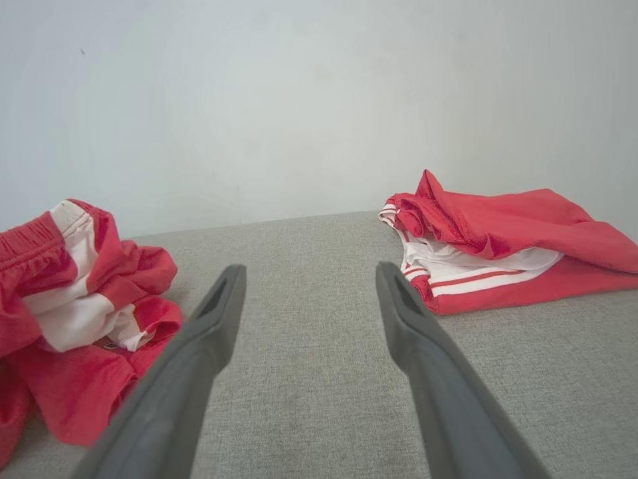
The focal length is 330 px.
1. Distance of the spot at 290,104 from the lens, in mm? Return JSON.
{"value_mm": 562}
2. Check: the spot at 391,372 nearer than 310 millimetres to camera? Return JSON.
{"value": true}
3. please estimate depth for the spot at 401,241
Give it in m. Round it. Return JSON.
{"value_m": 0.37}
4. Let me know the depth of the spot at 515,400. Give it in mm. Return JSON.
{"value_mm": 188}
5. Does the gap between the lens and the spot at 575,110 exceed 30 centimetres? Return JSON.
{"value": true}
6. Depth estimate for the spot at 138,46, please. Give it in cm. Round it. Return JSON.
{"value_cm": 52}
